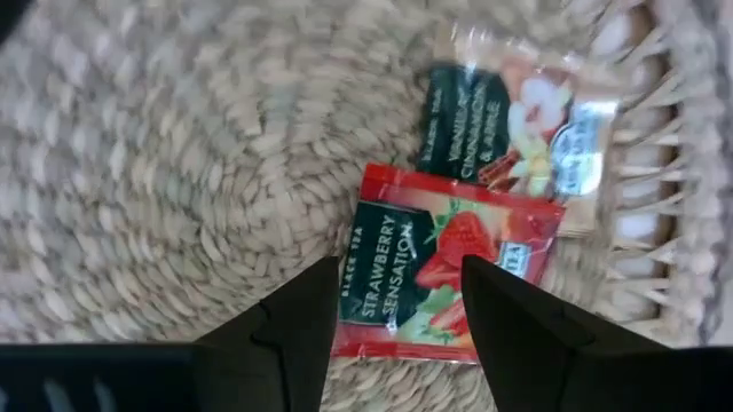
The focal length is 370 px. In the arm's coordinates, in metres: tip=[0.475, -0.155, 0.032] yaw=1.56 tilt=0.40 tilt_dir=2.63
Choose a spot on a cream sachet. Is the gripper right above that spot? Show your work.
Cream sachet: pixel (515, 126)
Where the gripper would land: (391, 265)
Error right in the image ~ 0.044 m
Error up in the image ~ 0.047 m
Image right, in the arm's axes = (cos(yaw), sin(yaw)) = (cos(1.56), sin(1.56)) = (0.011, 1.000)
Image up, in the arm's axes = (-sin(yaw), cos(yaw)) = (-1.000, 0.011)
Move = error right * image right + error up * image up = 0.044 * (0.011, 1.000) + 0.047 * (-1.000, 0.011) = (-0.047, 0.045) m
New position = tip + move = (0.475, -0.155) + (-0.047, 0.045) = (0.428, -0.110) m
Length of the move = sqrt((-0.047)**2 + 0.045**2) = 0.065 m
Lined up (within 0.02 m)? 0.065 >= 0.02, so no
